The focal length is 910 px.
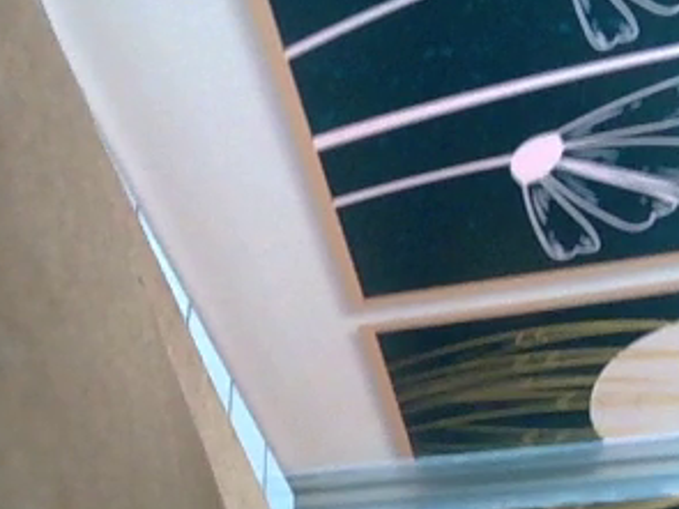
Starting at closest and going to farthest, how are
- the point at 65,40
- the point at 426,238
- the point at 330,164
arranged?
the point at 65,40 → the point at 330,164 → the point at 426,238

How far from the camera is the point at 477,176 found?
61.9cm

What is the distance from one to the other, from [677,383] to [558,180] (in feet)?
0.90

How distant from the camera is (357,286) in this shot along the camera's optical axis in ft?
2.29

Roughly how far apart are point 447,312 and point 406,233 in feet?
0.32

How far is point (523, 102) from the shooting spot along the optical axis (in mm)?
577

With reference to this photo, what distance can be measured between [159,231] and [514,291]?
271 mm

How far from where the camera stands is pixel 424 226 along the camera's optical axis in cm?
65.3

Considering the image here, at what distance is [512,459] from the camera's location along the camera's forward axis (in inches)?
34.86

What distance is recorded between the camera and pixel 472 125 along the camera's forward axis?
23.12 inches

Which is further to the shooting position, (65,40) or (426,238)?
(426,238)

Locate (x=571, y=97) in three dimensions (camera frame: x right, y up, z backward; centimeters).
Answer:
(13.7, 9.3, -57.5)

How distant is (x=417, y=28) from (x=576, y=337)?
0.33m

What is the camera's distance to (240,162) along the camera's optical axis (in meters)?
0.60

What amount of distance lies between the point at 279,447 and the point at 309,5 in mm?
482

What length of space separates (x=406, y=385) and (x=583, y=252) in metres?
0.20

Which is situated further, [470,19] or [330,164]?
[330,164]

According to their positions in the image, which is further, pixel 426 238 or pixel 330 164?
pixel 426 238

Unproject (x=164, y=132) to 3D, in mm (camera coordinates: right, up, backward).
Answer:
(-112, 78, -575)

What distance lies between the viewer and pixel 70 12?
19.88 inches

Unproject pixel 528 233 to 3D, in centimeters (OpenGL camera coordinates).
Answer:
(13.0, 1.4, -66.3)

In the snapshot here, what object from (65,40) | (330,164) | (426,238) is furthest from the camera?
(426,238)

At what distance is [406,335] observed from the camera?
746 millimetres
